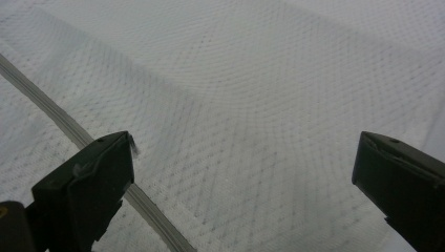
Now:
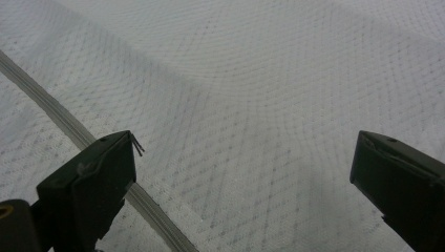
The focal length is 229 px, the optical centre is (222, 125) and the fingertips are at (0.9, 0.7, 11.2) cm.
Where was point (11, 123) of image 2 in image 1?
[23, 132]
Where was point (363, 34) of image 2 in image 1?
[348, 44]
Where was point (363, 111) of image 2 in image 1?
[348, 116]
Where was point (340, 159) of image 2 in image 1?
[325, 160]
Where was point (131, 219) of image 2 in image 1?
[130, 218]
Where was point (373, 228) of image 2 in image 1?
[353, 222]
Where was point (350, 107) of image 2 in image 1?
[335, 112]
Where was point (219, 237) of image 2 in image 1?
[210, 232]
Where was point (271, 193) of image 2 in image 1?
[258, 192]
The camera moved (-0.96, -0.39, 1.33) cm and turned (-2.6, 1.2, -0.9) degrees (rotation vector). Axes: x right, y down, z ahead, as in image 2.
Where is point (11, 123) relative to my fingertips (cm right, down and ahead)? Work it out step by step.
Same point in image 1: (23, 132)
Lens distortion: small
With the camera's turn undone = (23, 132) rotated by (2.6, -1.2, 0.9) degrees = (14, 118)
Shift in y = 118 − 123 = -5 px, too small to triangulate
Depth by eye ≈ 16.4 cm
Right of the camera ≈ -15.3 cm
Down from the camera ≈ -0.2 cm
From the fingertips = (right, down, depth) − fingertips = (-15.3, -0.2, 16.4) − (0.9, 0.7, 11.2) = (-16.2, -0.9, 5.2) cm
Is that point where the fingertips would close? no
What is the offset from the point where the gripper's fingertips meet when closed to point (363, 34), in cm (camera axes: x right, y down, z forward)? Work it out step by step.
Same point in image 1: (348, 44)
Lens distortion: small
With the camera's turn undone = (348, 44) rotated by (2.6, -1.2, 0.9) degrees = (345, 35)
Shift in x = 345 − 363 = -18 px
Pixels from centre = 345 − 222 = 123 px
Depth = (focal length × move right − pixels from centre × move ahead) / shift = (229 × (-0.96) − 123 × 1.33) / (-18) = (-219.84 − 163.59) / (-18) = -383.43 / (-18) = 21.3 cm
Right of the camera ≈ 13.3 cm
Down from the camera ≈ -8.6 cm
From the fingertips = (right, down, depth) − fingertips = (13.3, -8.6, 21.3) − (0.9, 0.7, 11.2) = (12.4, -9.3, 10.1) cm
Is that point where the fingertips would close? no
